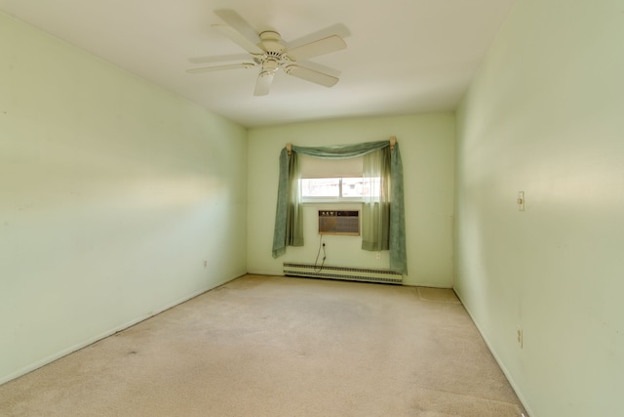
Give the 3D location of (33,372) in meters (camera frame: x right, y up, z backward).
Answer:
(-1.96, -1.15, -2.03)

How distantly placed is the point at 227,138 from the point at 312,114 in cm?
132

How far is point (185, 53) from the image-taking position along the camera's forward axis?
2.46 metres

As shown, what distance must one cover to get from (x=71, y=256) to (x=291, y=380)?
197 cm

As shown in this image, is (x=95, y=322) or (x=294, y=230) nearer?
(x=95, y=322)

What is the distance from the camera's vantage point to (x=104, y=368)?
6.81ft

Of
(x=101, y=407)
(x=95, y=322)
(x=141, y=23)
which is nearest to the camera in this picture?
(x=101, y=407)

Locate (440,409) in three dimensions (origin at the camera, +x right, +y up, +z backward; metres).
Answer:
(0.73, -1.15, -1.66)

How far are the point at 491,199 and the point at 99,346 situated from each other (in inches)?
134

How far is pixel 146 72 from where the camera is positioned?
283cm

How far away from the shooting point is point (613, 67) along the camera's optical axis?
38.2 inches

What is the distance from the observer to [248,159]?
4906mm

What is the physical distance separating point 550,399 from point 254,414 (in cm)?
149

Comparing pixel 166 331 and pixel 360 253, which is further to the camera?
pixel 360 253

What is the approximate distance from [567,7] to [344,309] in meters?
2.92

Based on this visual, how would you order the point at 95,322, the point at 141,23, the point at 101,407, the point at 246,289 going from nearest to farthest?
the point at 101,407
the point at 141,23
the point at 95,322
the point at 246,289

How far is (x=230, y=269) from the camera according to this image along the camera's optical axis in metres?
4.47

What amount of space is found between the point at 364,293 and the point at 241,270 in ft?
6.81

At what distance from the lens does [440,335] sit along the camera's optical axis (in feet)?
8.53

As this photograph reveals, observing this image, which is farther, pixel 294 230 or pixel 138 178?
pixel 294 230

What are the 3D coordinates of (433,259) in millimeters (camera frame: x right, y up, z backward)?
(1723, -720, -4109)

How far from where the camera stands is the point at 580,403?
1.15 m

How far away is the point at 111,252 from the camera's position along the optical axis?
2.63m
